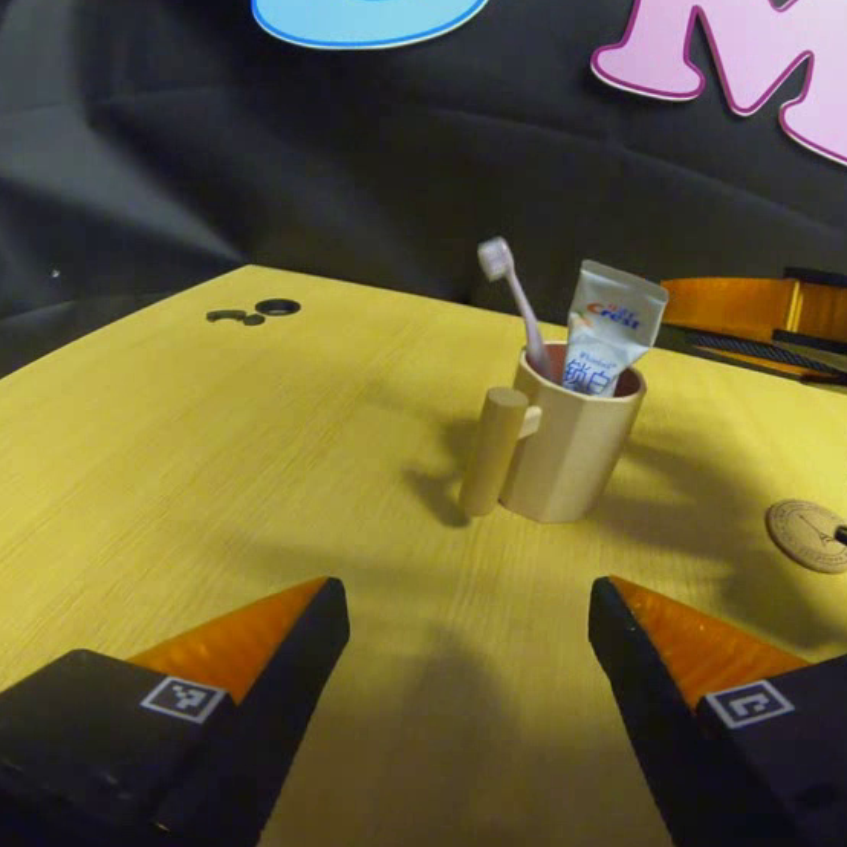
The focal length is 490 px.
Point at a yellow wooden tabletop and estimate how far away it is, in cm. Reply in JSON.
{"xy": [141, 468], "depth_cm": 25.4}
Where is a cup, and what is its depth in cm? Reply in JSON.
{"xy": [569, 453], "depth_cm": 25.8}
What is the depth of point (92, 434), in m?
0.267
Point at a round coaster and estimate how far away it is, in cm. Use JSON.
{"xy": [809, 534], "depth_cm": 28.3}
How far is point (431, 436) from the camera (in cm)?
35.1
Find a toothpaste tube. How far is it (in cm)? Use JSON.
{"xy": [610, 331], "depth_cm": 24.2}
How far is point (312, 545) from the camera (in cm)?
23.7
